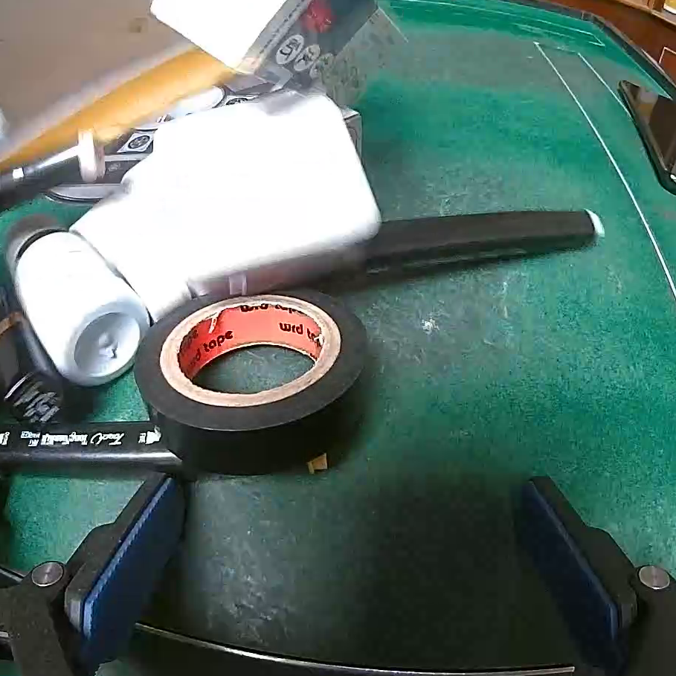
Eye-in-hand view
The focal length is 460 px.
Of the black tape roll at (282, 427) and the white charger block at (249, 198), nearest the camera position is the black tape roll.
